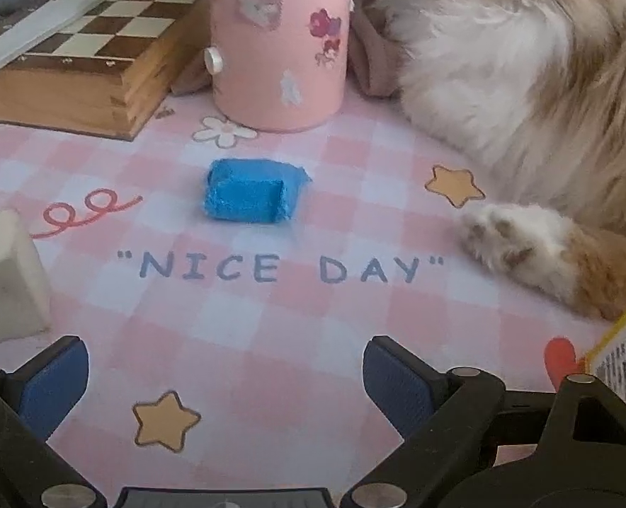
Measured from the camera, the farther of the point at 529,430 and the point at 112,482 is the point at 112,482.
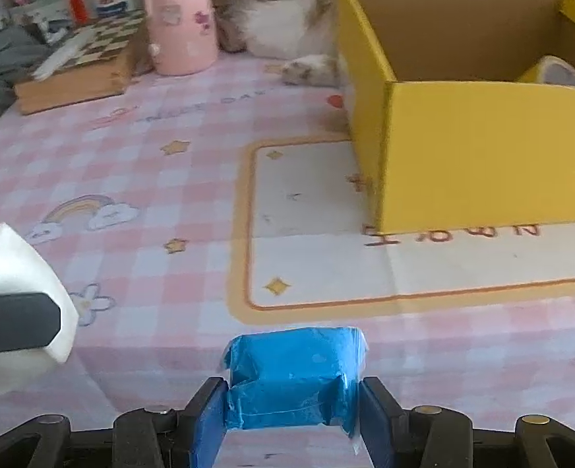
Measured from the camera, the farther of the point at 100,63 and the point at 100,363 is the point at 100,63.
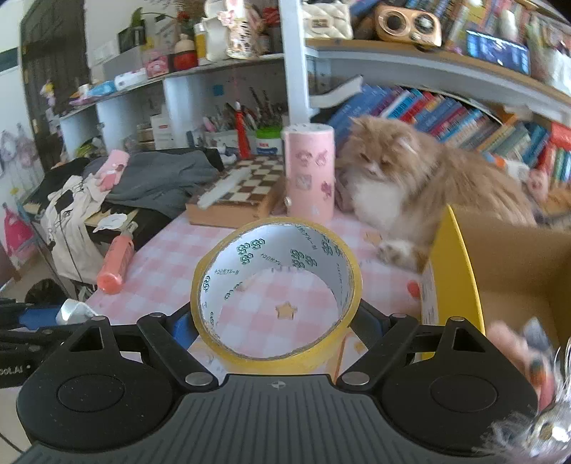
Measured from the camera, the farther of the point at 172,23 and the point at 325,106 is the point at 172,23.
